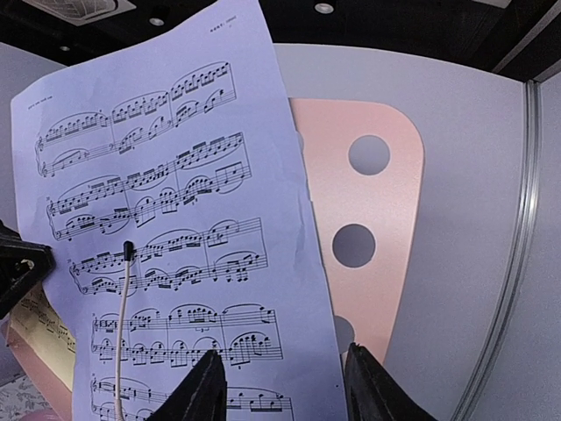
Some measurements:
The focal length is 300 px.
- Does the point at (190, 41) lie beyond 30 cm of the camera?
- No.
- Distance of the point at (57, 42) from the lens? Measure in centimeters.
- 267.0 cm.
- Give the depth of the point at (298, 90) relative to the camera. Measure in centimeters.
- 54.6 cm.
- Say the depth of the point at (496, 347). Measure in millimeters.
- 460 mm.
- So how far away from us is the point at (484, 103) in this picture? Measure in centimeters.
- 46.8 cm.
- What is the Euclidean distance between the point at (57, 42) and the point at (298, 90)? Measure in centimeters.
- 408.4 cm.
